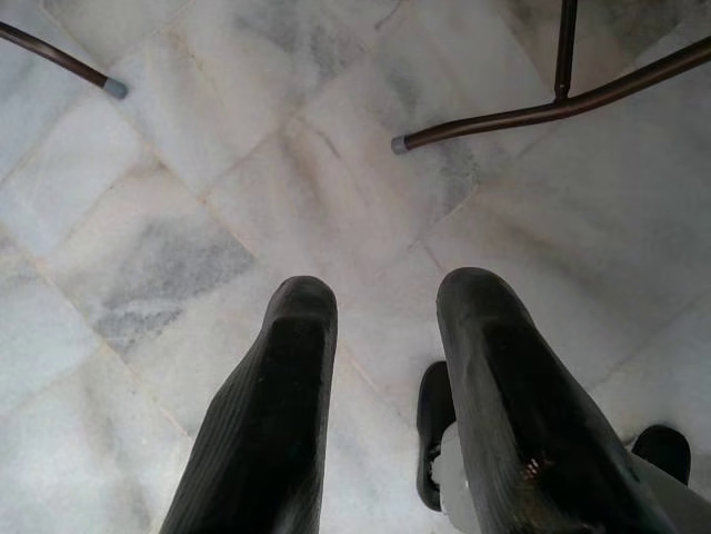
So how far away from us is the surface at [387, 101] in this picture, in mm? Around 696 millimeters.
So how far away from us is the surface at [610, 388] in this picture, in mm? Around 626 millimeters.
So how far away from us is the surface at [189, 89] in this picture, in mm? Around 717 millimeters.
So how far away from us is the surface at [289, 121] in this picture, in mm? Around 700 millimeters.
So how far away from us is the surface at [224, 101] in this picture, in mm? Around 710 millimeters.
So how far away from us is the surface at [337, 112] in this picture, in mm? Around 698 millimeters.
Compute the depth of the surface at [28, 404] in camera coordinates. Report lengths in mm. It's roughly 668 millimeters from the lens.
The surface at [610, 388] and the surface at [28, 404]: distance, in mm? I get 836 millimeters.
